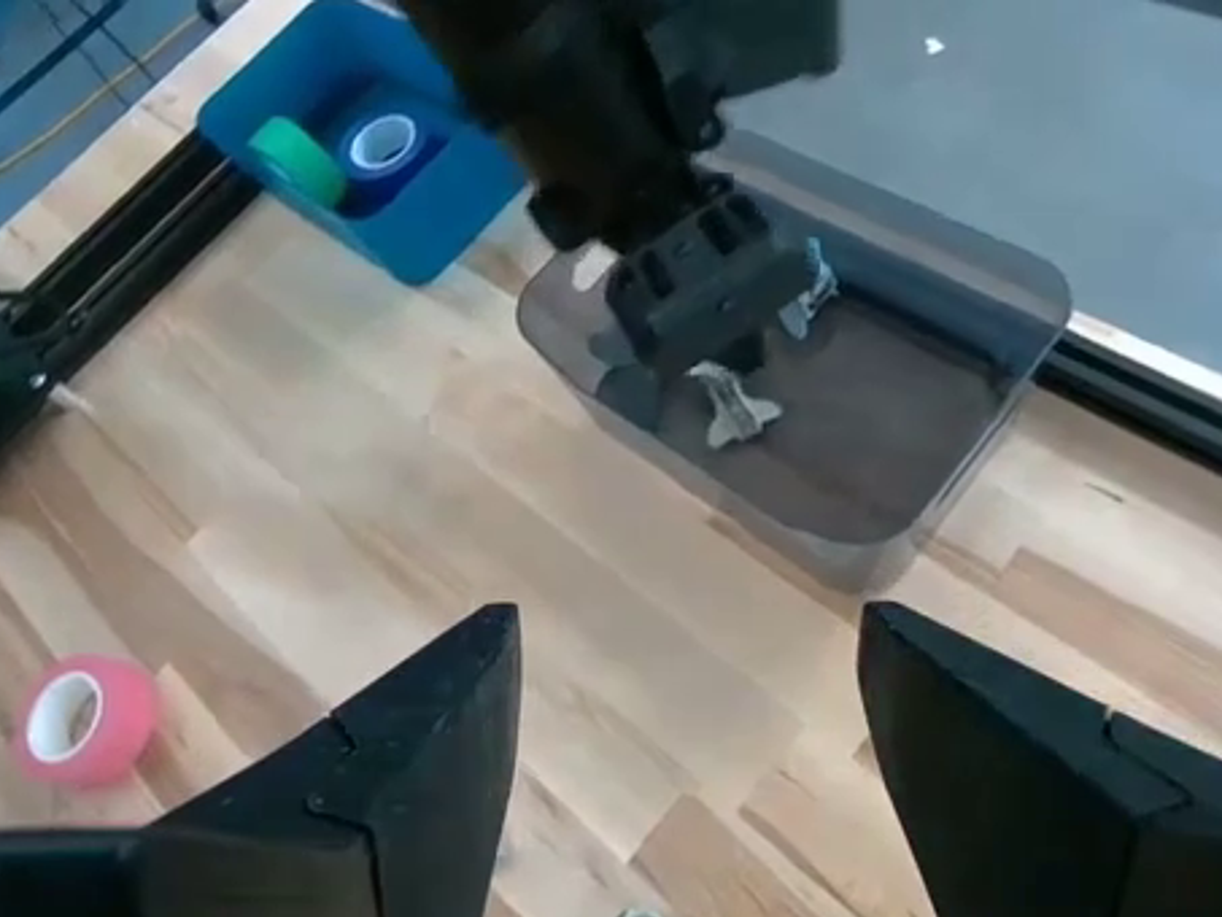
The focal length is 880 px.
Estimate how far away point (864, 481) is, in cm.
39.8
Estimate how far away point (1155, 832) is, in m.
0.057
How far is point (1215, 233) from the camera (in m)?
1.335
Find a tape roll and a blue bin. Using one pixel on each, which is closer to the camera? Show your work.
Tape roll: at (93, 713), depth ~ 44.7 cm
Blue bin: at (343, 68), depth ~ 59.0 cm
Comparison: 44.7 < 59.0
Closer: tape roll
